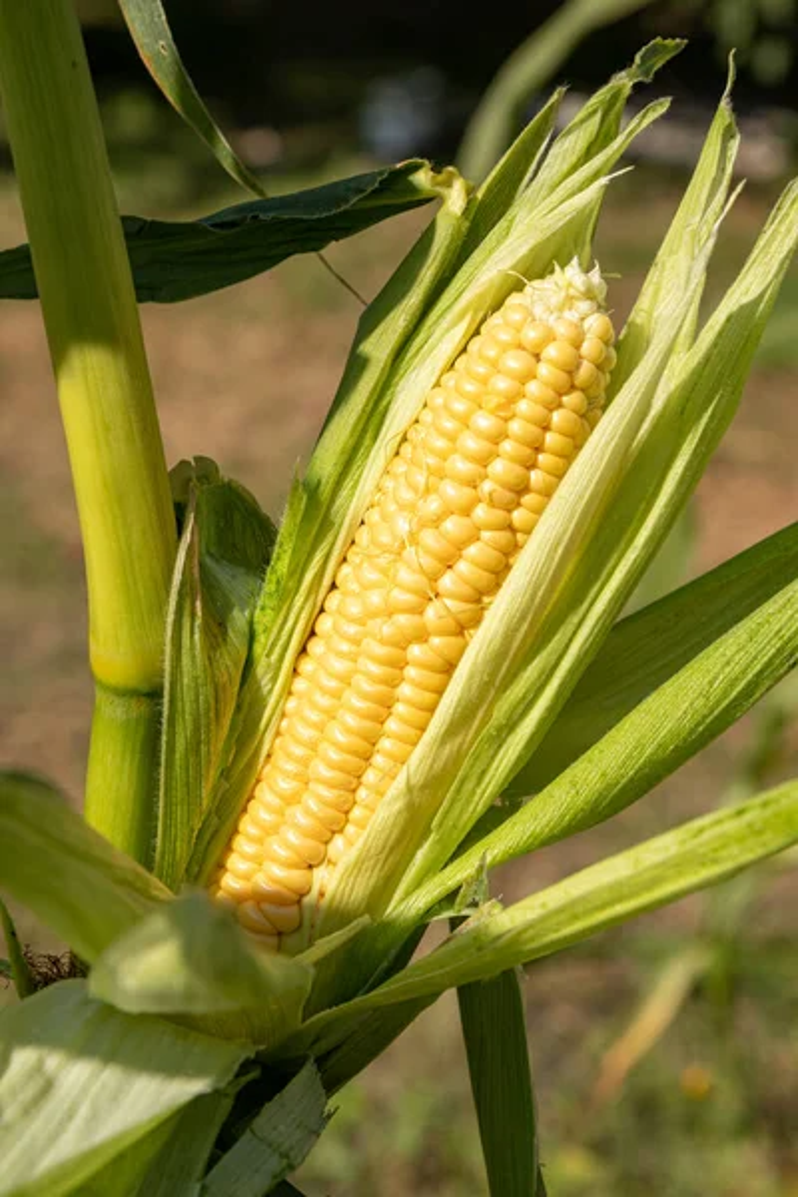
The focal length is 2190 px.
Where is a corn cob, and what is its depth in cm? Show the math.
Location: (417, 587)
Opposite edges: (244, 922), (579, 270)
Size in the image = sqrt((579 - 244)**2 + (922 - 270)**2) = 733 px
Physical size ~ 17.8 cm
Distance from the camera = focal length * physical size / size in the image = 2190 * 17.8 / 733 = 53.2 cm
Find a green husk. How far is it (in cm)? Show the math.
Location: (206, 647)
Opposite edges: (174, 886), (214, 463)
Size in the image = sqrt((214 - 174)**2 + (886 - 463)**2) = 425 px
Physical size ~ 10.2 cm
Distance from the camera = focal length * physical size / size in the image = 2190 * 10.2 / 425 = 52.6 cm
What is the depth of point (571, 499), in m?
0.53
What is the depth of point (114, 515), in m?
0.49
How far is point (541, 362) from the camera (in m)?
0.52
